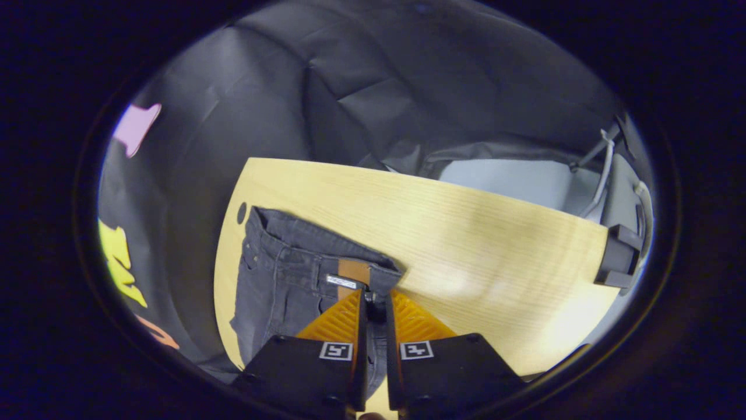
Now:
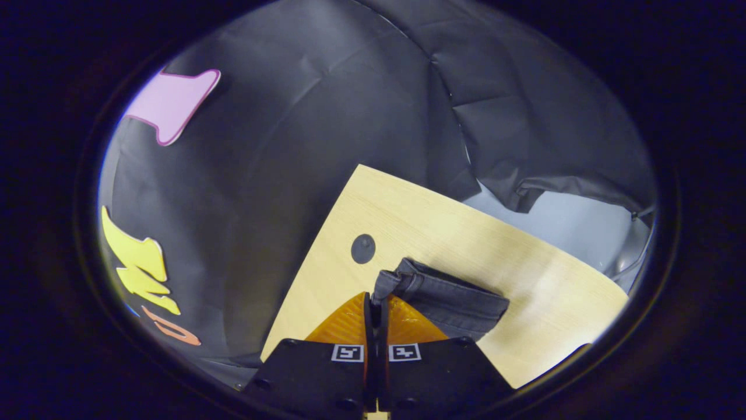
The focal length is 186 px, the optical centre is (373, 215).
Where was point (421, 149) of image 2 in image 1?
[300, 139]
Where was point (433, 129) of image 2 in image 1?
[312, 121]
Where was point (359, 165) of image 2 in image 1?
[250, 158]
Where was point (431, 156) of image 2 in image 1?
[314, 143]
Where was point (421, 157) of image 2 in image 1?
[301, 145]
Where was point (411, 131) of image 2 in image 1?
[288, 126]
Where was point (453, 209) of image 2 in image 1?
[282, 166]
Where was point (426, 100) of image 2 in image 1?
[301, 99]
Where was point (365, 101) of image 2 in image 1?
[250, 110]
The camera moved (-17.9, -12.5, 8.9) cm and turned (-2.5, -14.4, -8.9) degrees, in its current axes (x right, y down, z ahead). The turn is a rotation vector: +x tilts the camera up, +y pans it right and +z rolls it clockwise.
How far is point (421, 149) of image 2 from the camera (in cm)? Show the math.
In image 1: (300, 139)
Lens distortion: too large to triangulate
Depth ≈ 45.2 cm
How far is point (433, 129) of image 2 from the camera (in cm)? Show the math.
In image 1: (312, 121)
Lens distortion: too large to triangulate
Depth ≈ 45.5 cm
